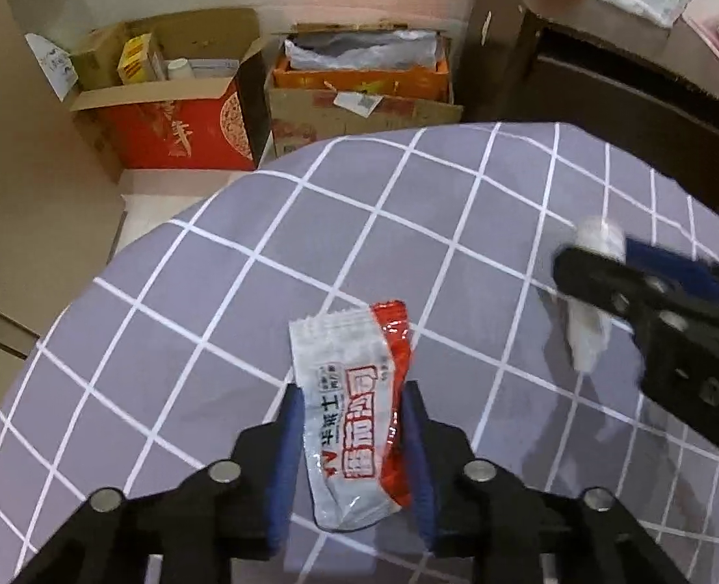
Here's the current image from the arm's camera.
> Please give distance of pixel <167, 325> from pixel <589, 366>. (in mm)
162 millimeters
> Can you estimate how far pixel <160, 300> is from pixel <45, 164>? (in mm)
792 millimeters
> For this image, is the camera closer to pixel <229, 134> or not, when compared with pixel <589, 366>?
no
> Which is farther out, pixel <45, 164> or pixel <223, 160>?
pixel <223, 160>
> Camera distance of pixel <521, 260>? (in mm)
154 millimeters
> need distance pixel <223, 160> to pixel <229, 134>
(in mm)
107 millimeters
